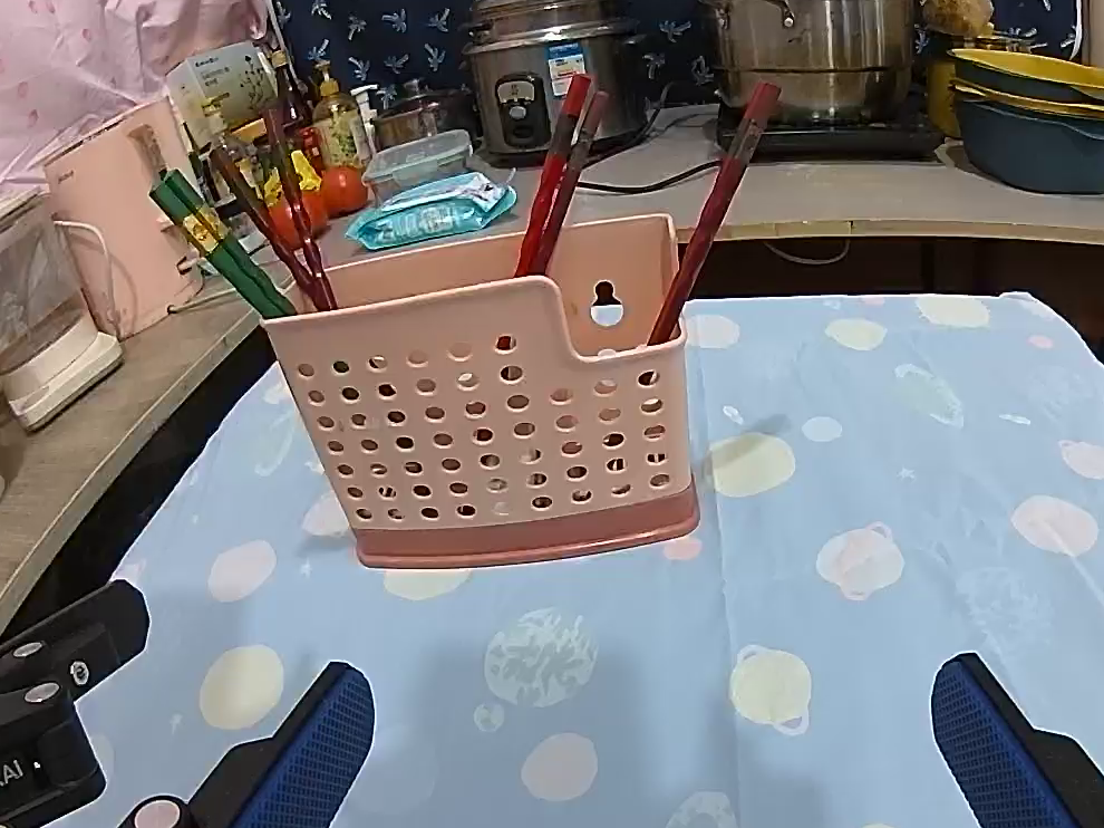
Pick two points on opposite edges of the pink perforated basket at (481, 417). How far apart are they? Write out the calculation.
Actual span ~ 16.2 cm
Edge pixels: (464, 238), (507, 562)
Span in pixels = sqrt((507 - 464)**2 + (562 - 238)**2) = 327 px
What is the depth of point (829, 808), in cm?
22.8
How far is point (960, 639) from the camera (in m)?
0.276
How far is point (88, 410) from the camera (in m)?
0.484
